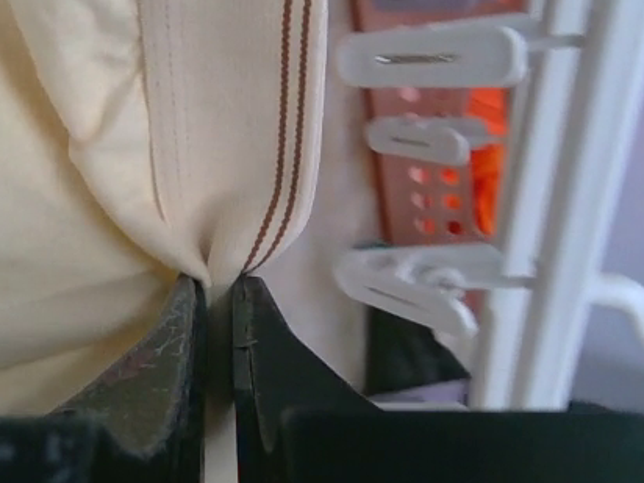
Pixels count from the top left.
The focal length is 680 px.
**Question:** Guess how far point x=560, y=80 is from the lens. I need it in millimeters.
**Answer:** ~170 mm

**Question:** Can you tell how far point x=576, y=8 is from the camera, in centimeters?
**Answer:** ~16 cm

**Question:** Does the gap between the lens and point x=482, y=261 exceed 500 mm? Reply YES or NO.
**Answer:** NO

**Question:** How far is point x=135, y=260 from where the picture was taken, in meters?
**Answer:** ~0.17 m

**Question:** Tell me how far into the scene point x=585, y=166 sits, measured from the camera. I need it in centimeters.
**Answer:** ~18 cm

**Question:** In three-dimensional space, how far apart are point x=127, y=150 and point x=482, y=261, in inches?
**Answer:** ~4 in

